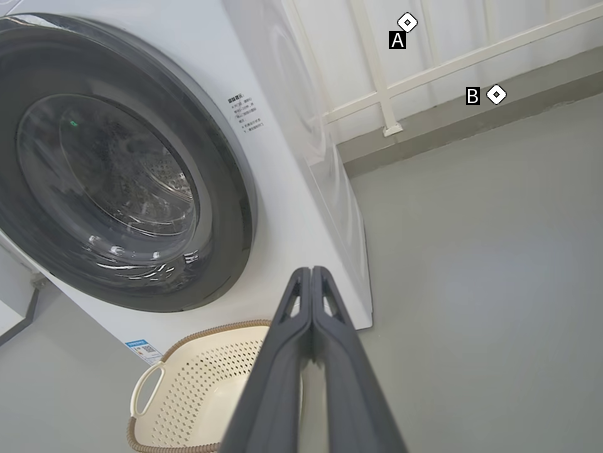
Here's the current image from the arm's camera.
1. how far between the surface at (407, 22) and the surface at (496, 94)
About 41.8 cm.
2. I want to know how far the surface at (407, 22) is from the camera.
About 102.5 cm.
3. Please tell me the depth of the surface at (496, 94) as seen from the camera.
About 111.2 cm.
